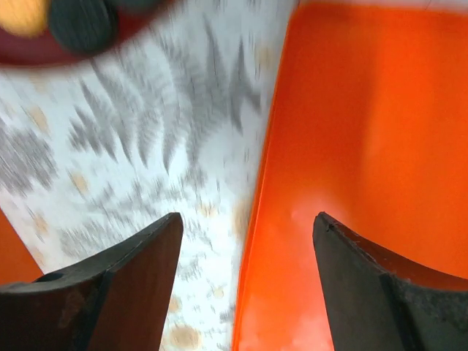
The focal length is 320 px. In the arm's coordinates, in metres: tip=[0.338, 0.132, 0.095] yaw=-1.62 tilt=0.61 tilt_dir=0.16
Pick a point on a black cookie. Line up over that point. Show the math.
Black cookie: pixel (82, 20)
Spot straight below the gripper: (265, 170)
Error right in the image ≈ -0.119 m
Error up in the image ≈ 0.103 m
Image right, in the arm's axes = (cos(yaw), sin(yaw)) = (cos(-1.62), sin(-1.62)) = (-0.049, -0.999)
Image up, in the arm's axes = (-sin(yaw), cos(yaw)) = (0.999, -0.049)
Move = error right × image right + error up × image up = -0.119 × (-0.049, -0.999) + 0.103 × (0.999, -0.049) = (0.109, 0.114) m
New position = tip + move = (0.338, 0.132) + (0.109, 0.114) = (0.447, 0.246) m
Length of the move = √(0.109² + 0.114²) = 0.158 m
Lined up before moving (within 0.02 m)? 0.158 ≥ 0.02, so no
